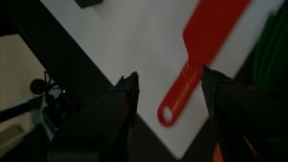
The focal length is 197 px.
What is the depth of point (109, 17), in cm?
28.9
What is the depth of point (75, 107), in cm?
36.9
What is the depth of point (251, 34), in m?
0.191
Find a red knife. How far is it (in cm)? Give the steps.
Location: (218, 10)
Opposite edges: (195, 10), (229, 32)
Size in the image = sqrt((229 - 195)^2 + (32 - 10)^2) = 40 px
Actual size ≈ 4.1 cm
Distance from the camera = focal length * actual size / size in the image = 197 * 4.1 / 40 = 20.2 cm
